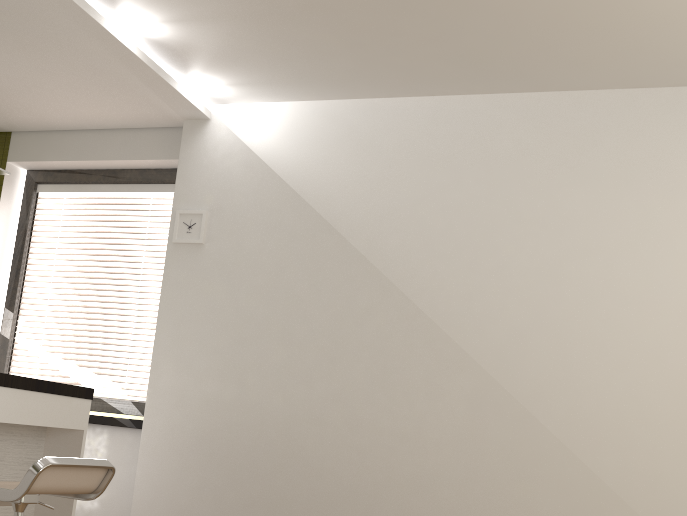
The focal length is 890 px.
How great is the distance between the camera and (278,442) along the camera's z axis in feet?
14.1

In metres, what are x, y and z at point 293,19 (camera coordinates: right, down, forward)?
(-0.21, -1.02, 3.81)

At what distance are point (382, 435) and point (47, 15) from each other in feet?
7.88

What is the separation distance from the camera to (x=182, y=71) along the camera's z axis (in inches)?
175

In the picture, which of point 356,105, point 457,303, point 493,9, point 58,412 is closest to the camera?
point 493,9

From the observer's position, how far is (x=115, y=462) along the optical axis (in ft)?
15.3

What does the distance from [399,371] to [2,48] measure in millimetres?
2423

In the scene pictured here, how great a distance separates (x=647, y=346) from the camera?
3.91 metres

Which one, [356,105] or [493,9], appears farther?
[356,105]

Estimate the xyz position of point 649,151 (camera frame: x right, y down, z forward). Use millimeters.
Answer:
(1379, -479, 4103)

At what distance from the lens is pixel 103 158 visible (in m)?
5.13

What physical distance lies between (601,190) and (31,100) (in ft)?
9.87

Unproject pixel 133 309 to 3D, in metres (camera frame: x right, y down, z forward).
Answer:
(-1.21, 0.30, 5.06)

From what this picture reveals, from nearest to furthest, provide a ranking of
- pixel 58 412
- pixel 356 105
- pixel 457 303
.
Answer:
pixel 58 412 → pixel 457 303 → pixel 356 105

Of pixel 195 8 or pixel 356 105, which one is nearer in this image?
pixel 195 8

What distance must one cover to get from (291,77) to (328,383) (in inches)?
59.7

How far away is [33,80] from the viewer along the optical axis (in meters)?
4.52

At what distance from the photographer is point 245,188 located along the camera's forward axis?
4680 mm

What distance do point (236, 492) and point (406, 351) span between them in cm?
109

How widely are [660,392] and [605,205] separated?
868 mm

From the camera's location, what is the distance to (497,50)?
12.9 feet

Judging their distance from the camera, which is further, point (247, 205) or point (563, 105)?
point (247, 205)

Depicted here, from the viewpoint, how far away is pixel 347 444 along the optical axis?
420 centimetres
